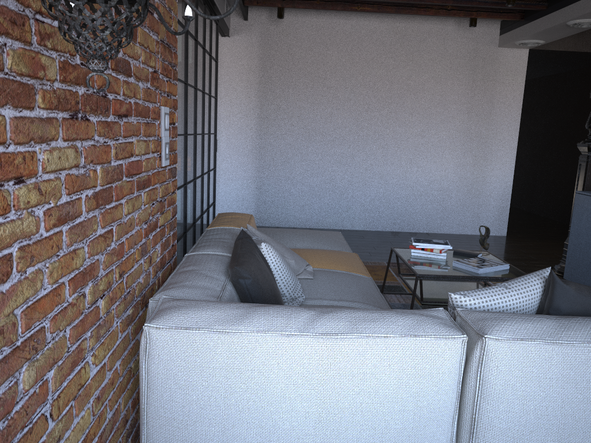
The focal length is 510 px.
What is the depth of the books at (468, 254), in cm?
379.8
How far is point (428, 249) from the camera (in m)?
3.733
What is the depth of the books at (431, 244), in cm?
375.9
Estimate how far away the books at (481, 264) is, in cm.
345.5
